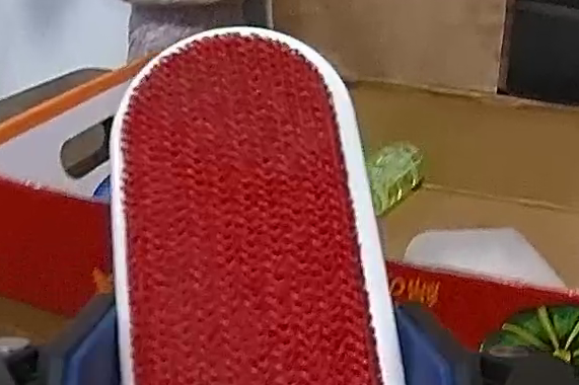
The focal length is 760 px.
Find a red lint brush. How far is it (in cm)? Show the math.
Pixel: (252, 264)
Opposite edges: (118, 297), (384, 271)
Size in pixels = sqrt((384 - 118)^2 + (297 - 271)^2) = 267 px
Actual size ≈ 4.6 cm
Distance = focal length * actual size / size in pixels = 760 * 4.6 / 267 = 13.1 cm
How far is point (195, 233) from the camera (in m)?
0.134
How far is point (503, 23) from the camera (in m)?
0.518
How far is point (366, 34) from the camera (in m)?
0.570
